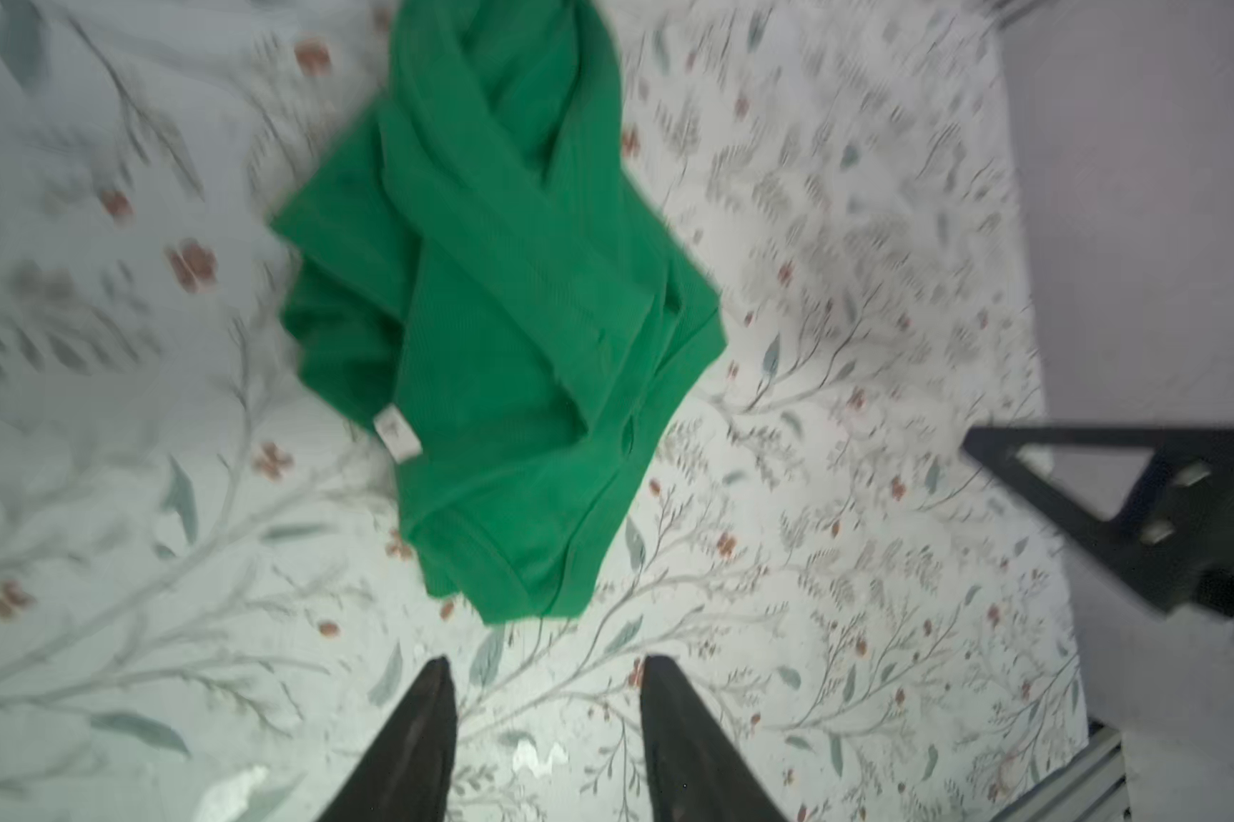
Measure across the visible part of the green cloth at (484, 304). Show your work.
Physical size ≈ 18.2 cm
Opposite edges: (303, 379), (665, 230)
Size in pixels = √((665 − 303)² + (379 − 230)²) = 391 px
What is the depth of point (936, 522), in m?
0.38
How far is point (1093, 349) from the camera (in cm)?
50.8
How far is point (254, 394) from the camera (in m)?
0.20
